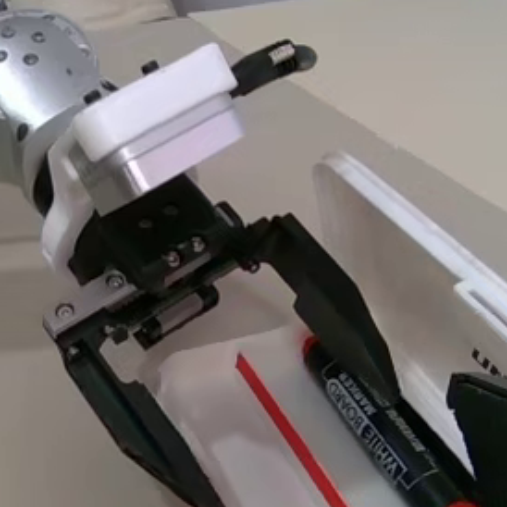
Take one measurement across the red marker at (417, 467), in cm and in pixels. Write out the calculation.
True size ≈ 1.6 cm
Opposite edges: (395, 486), (431, 457)
Size in the image = √((431 − 395)² + (486 − 457)²) = 46 px
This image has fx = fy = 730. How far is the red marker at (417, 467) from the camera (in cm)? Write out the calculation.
Distance = focal length × true size / size in the image = 730 × 1.6 / 46 = 25.4 cm
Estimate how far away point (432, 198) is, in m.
0.430
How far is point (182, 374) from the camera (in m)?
0.318
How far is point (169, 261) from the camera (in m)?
0.236
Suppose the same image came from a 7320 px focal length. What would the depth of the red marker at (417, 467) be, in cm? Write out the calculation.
Distance = focal length × true size / size in the image = 7320 × 1.6 / 46 = 254.6 cm
